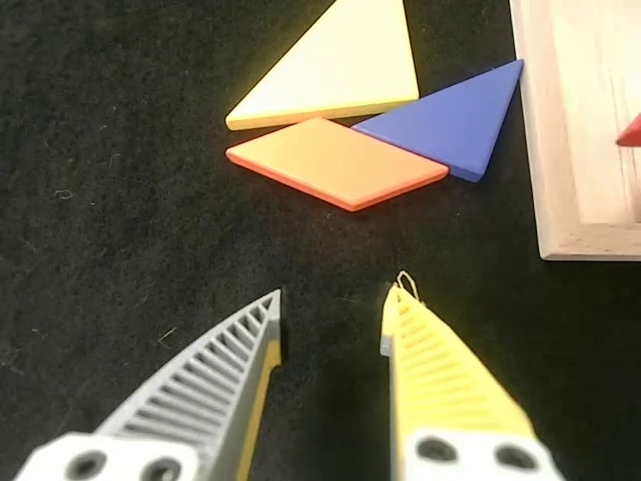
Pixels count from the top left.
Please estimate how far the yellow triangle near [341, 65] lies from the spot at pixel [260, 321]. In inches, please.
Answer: 3.8 inches
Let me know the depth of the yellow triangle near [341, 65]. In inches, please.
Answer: 6.5 inches
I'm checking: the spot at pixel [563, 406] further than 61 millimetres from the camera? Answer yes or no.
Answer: yes
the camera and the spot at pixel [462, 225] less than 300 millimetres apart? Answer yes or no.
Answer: yes
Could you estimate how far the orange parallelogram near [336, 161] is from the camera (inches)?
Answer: 6.0 inches
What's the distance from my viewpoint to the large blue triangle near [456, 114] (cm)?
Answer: 15.7 centimetres
